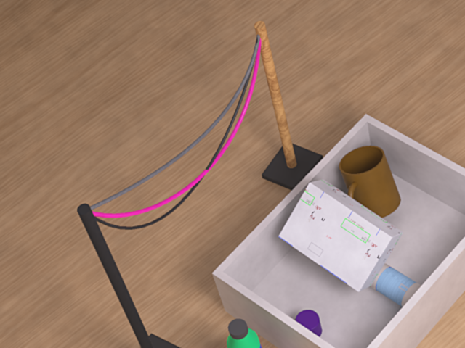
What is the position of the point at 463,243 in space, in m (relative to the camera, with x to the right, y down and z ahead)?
(0.365, 0.111, 2.075)

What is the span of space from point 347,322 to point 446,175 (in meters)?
0.298

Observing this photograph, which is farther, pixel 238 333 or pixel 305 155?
pixel 305 155

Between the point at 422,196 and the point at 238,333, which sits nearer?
the point at 238,333

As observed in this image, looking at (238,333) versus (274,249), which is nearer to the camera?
(238,333)

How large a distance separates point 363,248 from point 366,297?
0.414 feet

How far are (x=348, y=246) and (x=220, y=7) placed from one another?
742 millimetres

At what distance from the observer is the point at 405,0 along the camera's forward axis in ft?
8.448

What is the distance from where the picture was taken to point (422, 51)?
2489 millimetres

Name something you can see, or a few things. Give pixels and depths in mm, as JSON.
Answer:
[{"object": "box", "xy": [340, 234], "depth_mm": 2108}]

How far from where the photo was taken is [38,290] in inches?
91.06

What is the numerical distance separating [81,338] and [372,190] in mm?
555

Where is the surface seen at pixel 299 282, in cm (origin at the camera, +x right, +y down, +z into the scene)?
(11.4, 18.4, 222.4)

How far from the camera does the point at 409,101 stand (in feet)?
7.945

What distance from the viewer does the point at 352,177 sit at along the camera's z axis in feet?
7.219

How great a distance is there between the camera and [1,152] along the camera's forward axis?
2.522 meters

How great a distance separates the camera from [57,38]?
2.682 meters

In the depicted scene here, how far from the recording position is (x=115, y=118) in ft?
8.277
